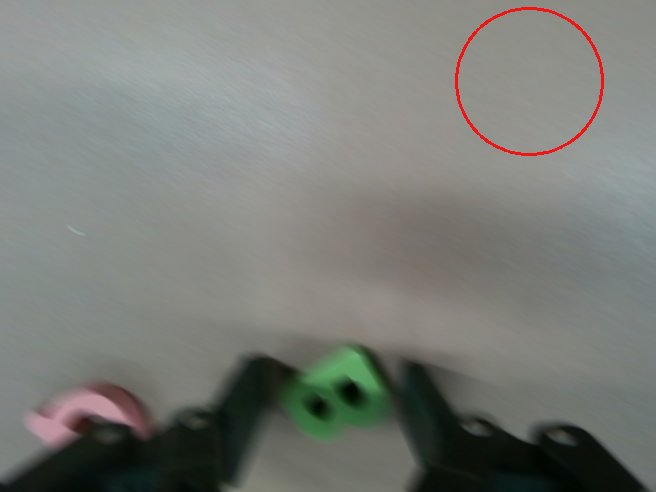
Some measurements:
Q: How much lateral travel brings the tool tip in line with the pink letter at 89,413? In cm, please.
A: Maybe 8.8 centimeters left.
